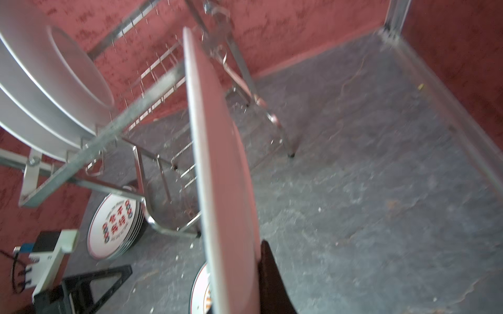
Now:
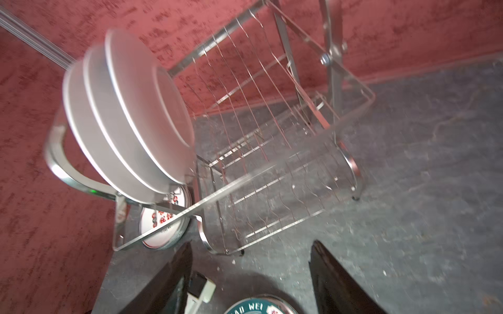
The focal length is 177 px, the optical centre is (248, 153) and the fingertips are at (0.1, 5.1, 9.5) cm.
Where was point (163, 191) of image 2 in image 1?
[74, 143]
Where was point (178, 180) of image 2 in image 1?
[88, 128]
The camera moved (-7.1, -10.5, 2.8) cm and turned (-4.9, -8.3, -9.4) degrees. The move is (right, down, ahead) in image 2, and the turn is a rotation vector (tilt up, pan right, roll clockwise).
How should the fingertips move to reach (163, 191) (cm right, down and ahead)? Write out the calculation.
Same point in image 1: (74, 143)
Lens distortion: small
With the camera's turn undone = (74, 143) rotated by (4.9, 8.3, 9.4) degrees = (121, 106)
Shift in y = 106 − 191 = -85 px
Pixels from centre = 106 − 153 = -47 px
Depth = (focal length × move down − pixels from centre × move ahead) / shift = (177 × (-10.5) − (-47) × 2.8) / (-85) = (-1858.5 − (-131.6)) / (-85) = -1726.9 / (-85) = 20.3 cm
Right of the camera ≈ -9.8 cm
Down from the camera ≈ 4.1 cm
From the fingertips = (right, down, depth) − fingertips = (-9.8, 4.1, 20.3) − (0.1, 5.1, 9.5) = (-9.9, -1.0, 10.8) cm
Between the fingers? no
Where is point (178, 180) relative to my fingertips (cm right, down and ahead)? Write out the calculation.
Same point in image 1: (88, 128)
Lens distortion: small
With the camera's turn undone = (88, 128) rotated by (4.9, 8.3, 9.4) degrees = (133, 94)
Shift in y = 94 − 180 = -86 px
Pixels from centre = 94 − 153 = -59 px
Depth = (focal length × move down − pixels from centre × move ahead) / shift = (177 × (-10.5) − (-59) × 2.8) / (-86) = (-1858.5 − (-165.2)) / (-86) = -1693.3 / (-86) = 19.7 cm
Right of the camera ≈ -7.8 cm
Down from the camera ≈ 2.8 cm
From the fingertips = (right, down, depth) − fingertips = (-7.8, 2.8, 19.7) − (0.1, 5.1, 9.5) = (-7.9, -2.3, 10.2) cm
Between the fingers? no
